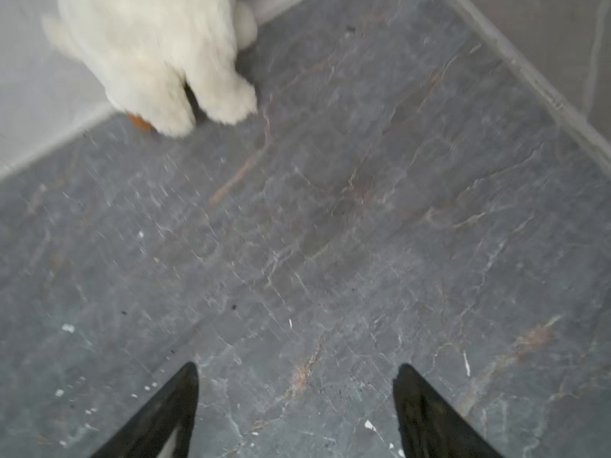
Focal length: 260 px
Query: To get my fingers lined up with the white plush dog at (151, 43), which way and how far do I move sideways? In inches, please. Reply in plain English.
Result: Measured left/right from the fingertips, the white plush dog at (151, 43) sits 4.5 inches to the left.
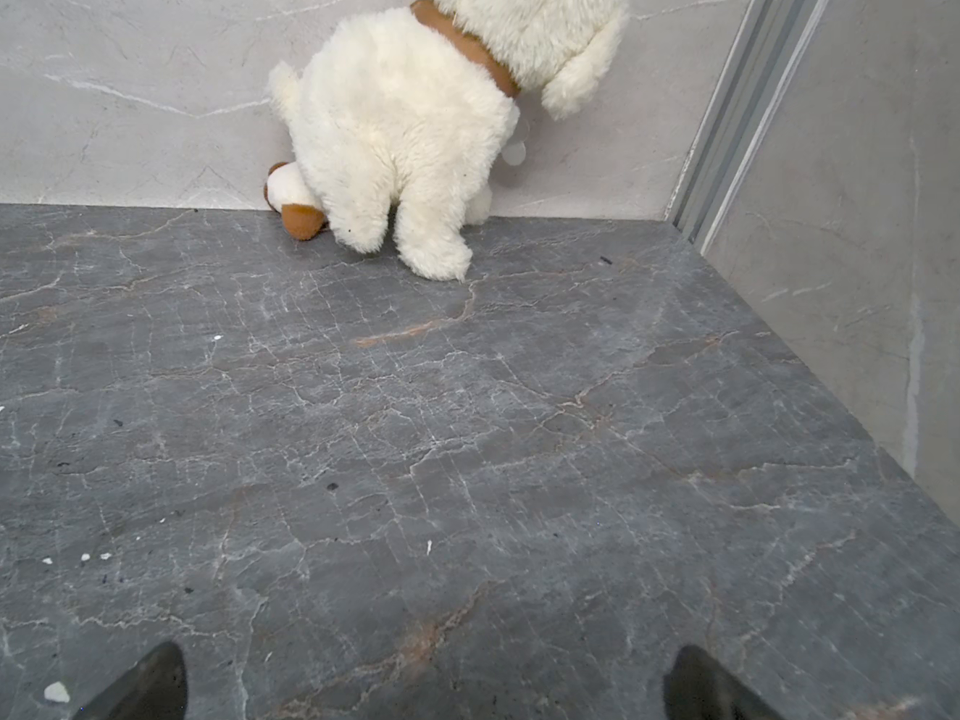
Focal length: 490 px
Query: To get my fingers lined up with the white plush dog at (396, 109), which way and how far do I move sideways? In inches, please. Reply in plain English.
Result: Measured left/right from the fingertips, the white plush dog at (396, 109) sits 1.0 inches to the left.
